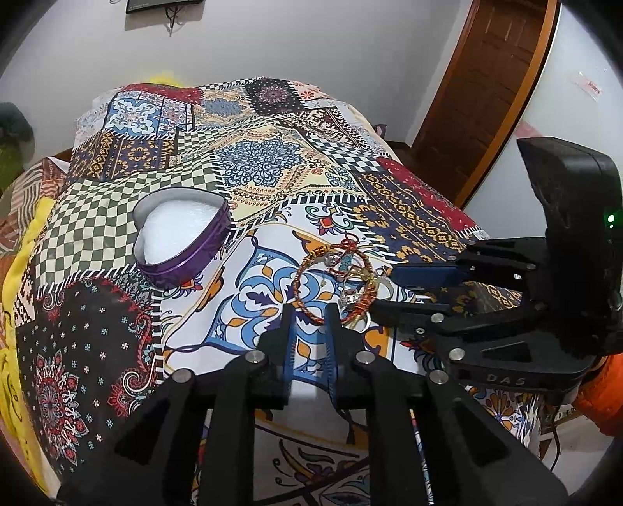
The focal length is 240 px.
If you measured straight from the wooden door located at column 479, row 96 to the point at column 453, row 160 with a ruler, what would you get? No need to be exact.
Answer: 0.58 m
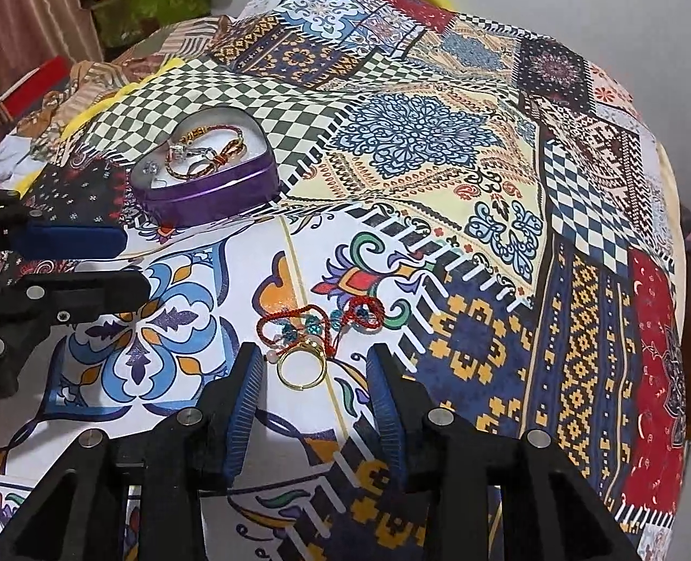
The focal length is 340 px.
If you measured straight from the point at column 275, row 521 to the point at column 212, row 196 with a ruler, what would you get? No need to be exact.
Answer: 0.17 m
